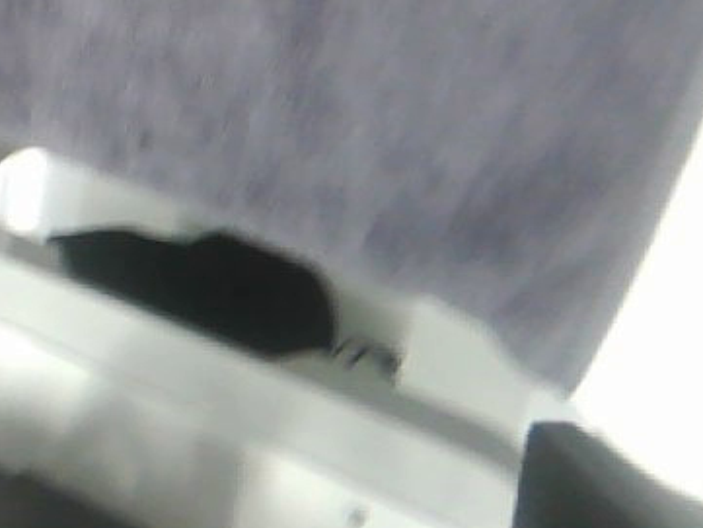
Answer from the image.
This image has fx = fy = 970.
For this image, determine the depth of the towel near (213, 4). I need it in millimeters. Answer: ~246 mm
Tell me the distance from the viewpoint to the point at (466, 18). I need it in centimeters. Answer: ~23.1 cm
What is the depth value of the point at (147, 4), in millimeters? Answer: ~250 mm
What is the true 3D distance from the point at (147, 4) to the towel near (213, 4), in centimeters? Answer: ~1.9 cm
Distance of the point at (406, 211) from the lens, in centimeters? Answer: ~24.9 cm
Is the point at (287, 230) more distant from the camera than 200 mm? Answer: Yes
